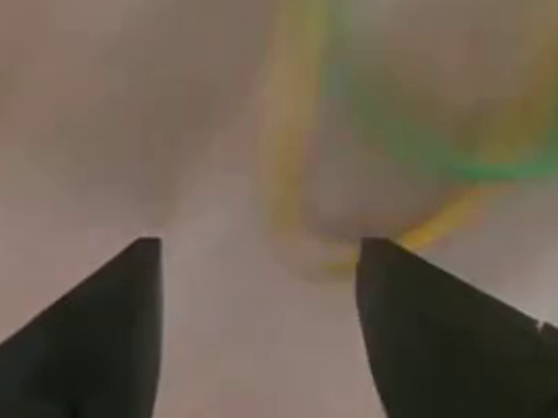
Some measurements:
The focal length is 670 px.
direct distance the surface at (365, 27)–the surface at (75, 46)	44 mm.
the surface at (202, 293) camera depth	119 mm.
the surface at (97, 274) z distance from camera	88 mm.
